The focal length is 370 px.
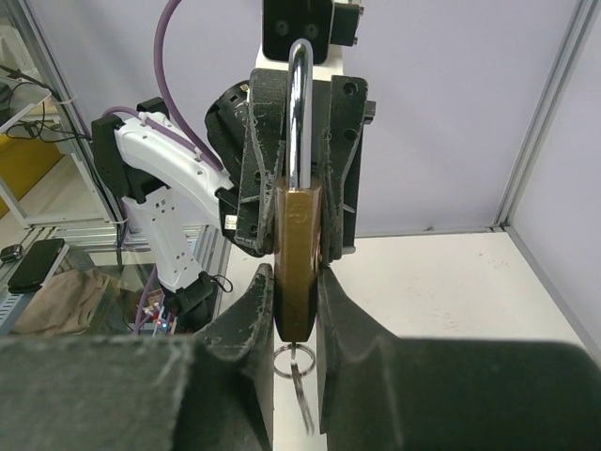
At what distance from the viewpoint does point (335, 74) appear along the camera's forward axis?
0.23 metres

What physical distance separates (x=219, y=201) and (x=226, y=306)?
47.1 cm

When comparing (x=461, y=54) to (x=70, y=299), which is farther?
(x=70, y=299)

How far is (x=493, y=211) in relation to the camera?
982mm

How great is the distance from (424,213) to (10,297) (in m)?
1.02

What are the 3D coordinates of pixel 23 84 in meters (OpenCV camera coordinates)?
(-0.568, -0.293, 0.737)

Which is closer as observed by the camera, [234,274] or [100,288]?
[234,274]

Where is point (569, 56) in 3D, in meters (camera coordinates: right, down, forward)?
(0.522, -0.334, 0.706)

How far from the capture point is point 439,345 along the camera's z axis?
1.34 inches

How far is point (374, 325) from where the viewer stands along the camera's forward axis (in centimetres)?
8.5

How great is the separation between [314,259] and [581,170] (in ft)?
2.67

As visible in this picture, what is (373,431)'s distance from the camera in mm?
44

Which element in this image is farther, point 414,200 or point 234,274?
point 414,200

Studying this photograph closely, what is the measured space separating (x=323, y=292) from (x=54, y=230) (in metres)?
1.12

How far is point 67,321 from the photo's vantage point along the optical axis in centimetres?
97.1

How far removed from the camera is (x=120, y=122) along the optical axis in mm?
425

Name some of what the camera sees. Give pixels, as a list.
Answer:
- key ring [293,361]

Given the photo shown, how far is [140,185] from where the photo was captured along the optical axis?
48.8 cm
